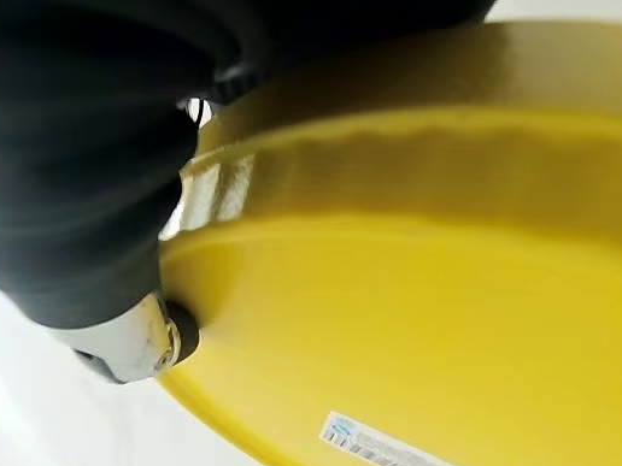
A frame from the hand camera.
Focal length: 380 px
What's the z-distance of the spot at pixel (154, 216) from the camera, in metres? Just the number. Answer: 0.067
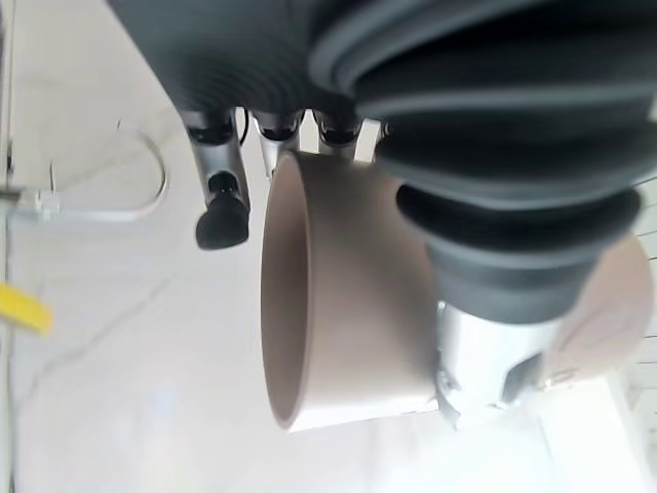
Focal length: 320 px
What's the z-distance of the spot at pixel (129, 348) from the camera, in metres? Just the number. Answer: 0.656
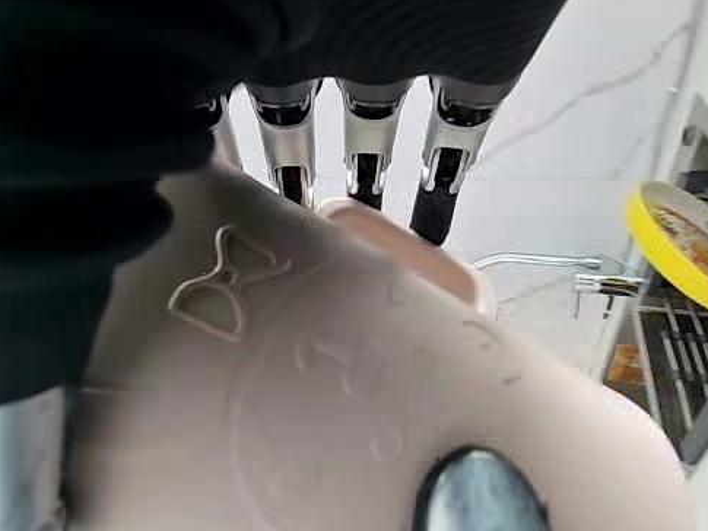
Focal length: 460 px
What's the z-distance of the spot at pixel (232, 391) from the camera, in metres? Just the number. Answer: 0.081
